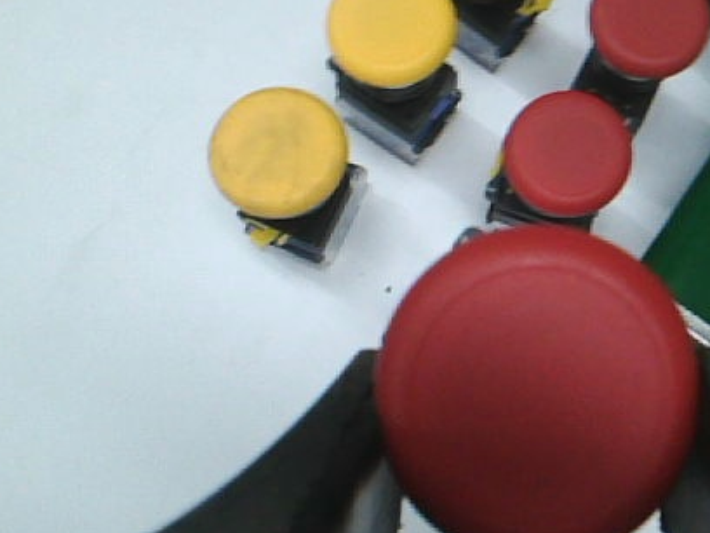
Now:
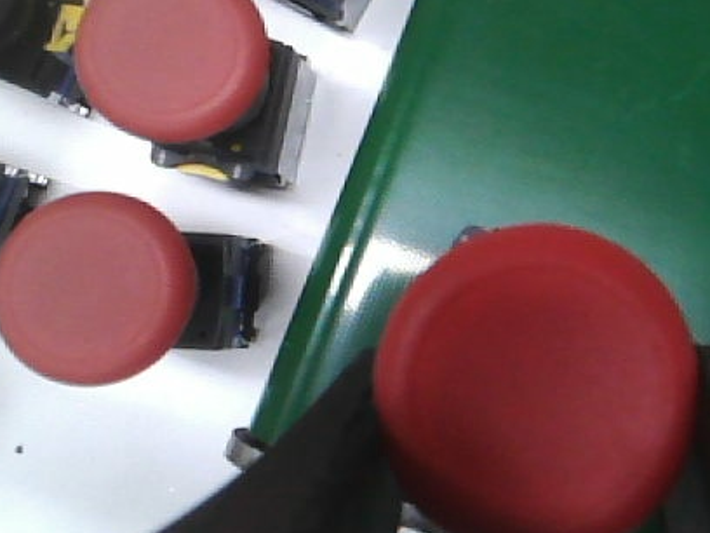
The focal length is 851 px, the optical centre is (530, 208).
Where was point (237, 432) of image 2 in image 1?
hidden
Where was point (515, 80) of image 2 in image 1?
out of view
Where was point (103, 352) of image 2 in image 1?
[570, 193]
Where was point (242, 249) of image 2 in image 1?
hidden
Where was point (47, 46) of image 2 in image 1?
[515, 9]
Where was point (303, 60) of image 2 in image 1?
hidden
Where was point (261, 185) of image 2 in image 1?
hidden
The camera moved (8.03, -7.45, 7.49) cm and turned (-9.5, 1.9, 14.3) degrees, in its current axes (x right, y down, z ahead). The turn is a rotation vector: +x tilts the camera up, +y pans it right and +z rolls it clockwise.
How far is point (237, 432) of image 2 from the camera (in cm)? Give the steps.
Same point in image 1: hidden, so can't triangulate
Depth by eye ≈ 17.9 cm
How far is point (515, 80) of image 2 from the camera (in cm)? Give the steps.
Same point in image 1: out of view, so can't triangulate
Depth by eye ≈ 18.6 cm
